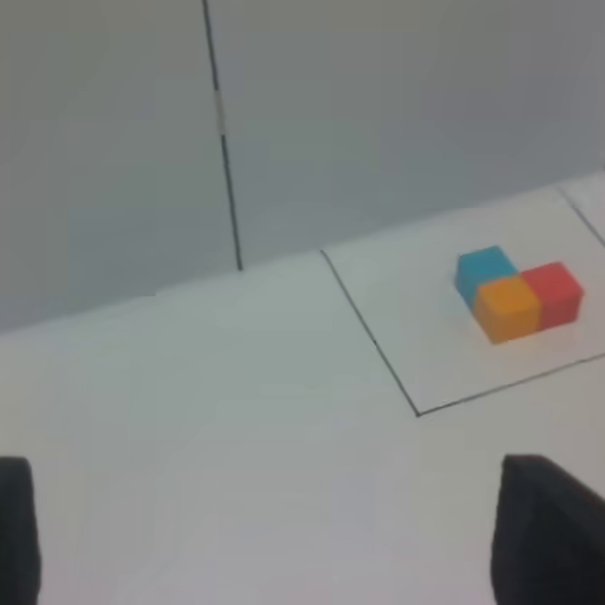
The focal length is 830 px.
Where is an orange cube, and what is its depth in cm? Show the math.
Location: (506, 308)
Endpoints: (475, 318), (540, 299)
Apparent size = √((540 − 475)² + (318 − 299)²) = 68 px
True size ≈ 5.7 cm
Depth = focal length × true size / apparent size = 830 × 5.7 / 68 = 69.6 cm
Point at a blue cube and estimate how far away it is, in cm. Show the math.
Location: (484, 266)
Endpoints: (458, 288), (504, 253)
Apparent size = √((504 − 458)² + (288 − 253)²) = 58 px
True size ≈ 5.3 cm
Depth = focal length × true size / apparent size = 830 × 5.3 / 58 = 75.8 cm
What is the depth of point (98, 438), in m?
0.699
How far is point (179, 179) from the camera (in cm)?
73.5
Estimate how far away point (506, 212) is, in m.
0.860
